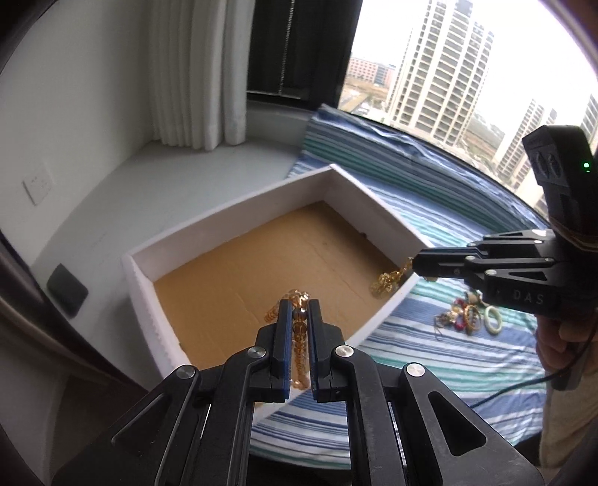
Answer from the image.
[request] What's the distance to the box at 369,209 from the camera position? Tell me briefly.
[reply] Close to 472 millimetres.
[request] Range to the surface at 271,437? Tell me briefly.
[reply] I'd estimate 251 millimetres.
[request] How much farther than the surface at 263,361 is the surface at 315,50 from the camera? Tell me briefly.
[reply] About 486 millimetres further away.
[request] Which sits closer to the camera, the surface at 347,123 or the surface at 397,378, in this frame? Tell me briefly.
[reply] The surface at 397,378, I think.
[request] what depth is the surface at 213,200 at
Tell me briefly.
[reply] Its depth is about 533 millimetres.
